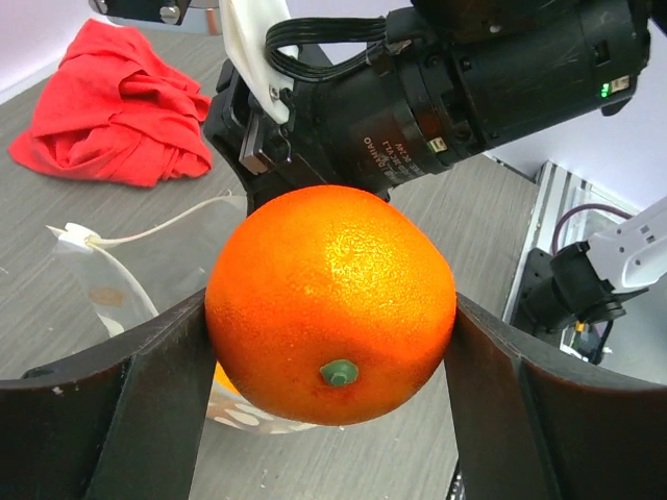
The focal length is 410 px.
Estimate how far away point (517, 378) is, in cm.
8.2
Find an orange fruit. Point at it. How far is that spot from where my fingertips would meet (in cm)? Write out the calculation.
Where the fingertips would meet: pixel (327, 298), depth ≈ 14.9 cm
Orange fruit: pixel (329, 304), depth ≈ 10.1 cm
Forward = object depth − fingertip depth = 10.1 − 14.9 = -4.8 cm
Right of the fingertips ≈ 0.1 cm
Down from the fingertips ≈ -0.4 cm
Total distance = √(forward² + right² + down²) = √((-4.8)² + 0.1² + (-0.4)²) = 4.8 cm
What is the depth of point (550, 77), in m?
0.137
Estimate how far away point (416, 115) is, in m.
0.150
